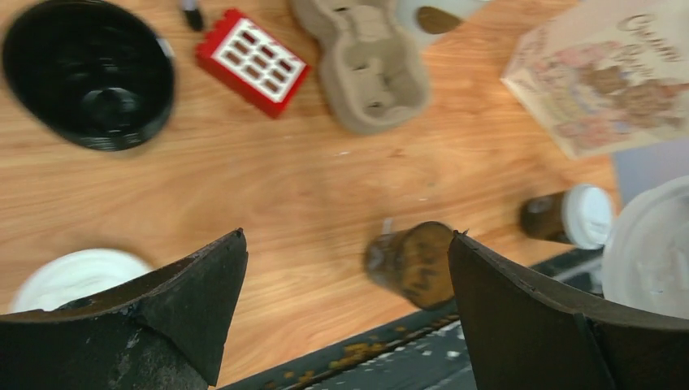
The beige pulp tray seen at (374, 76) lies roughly 301 millimeters from the fingertips.
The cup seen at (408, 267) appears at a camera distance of 326 millimeters.
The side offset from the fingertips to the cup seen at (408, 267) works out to 54 millimeters right.
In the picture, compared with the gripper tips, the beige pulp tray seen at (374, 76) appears higher.
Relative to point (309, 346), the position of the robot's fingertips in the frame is higher.
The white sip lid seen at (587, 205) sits 440 millimeters from the gripper's fingertips.
